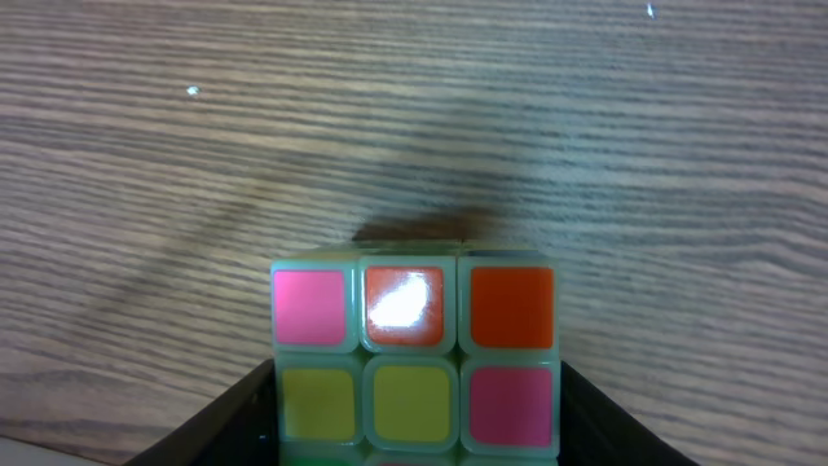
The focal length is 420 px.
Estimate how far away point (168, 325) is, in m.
0.15
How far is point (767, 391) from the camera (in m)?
0.12
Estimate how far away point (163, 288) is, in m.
0.15
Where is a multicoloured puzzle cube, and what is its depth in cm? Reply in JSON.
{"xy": [415, 329], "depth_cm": 8.0}
